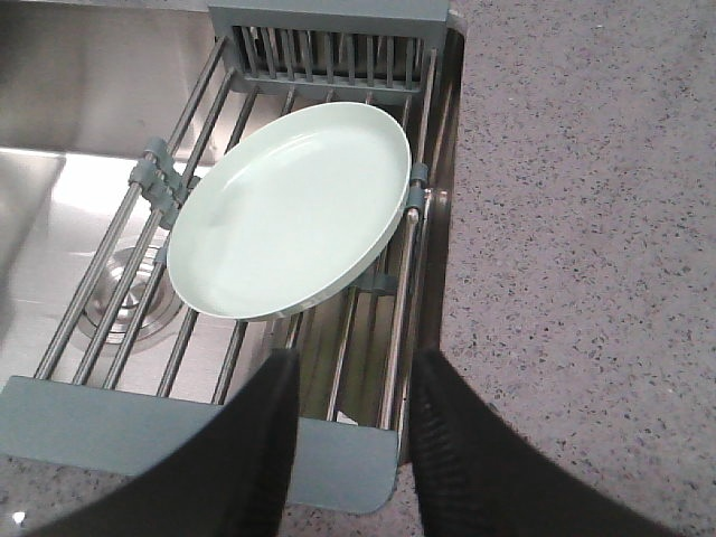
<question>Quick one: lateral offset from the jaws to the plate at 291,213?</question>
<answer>42 millimeters to the left.</answer>
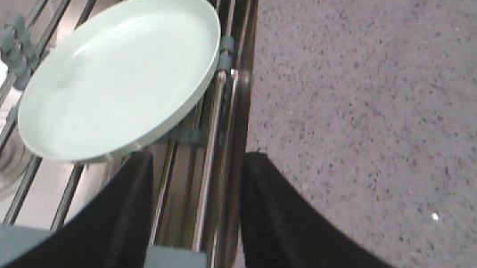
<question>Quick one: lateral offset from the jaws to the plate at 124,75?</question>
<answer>61 millimeters to the left.</answer>
